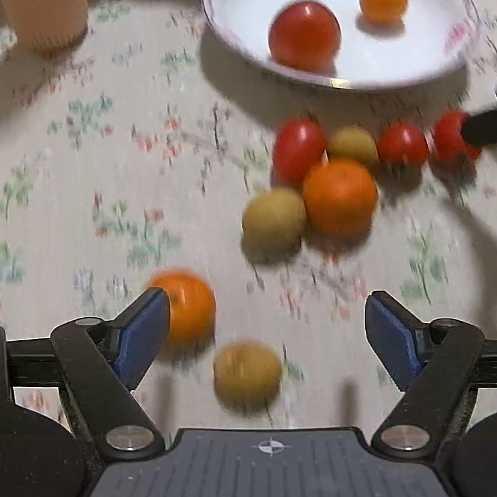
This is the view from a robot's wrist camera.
Wider than 3.7 centimetres? I mean the small longan-like brown fruit. Write 1 for yes and 0 for no.
0
How far is the small longan-like brown fruit from where the picture was taken? [cm]
16.8 centimetres
Say how far the mandarin at pixel x=186, y=305 is from the small longan-like brown fruit at pixel x=248, y=373. [cm]
3.7 centimetres
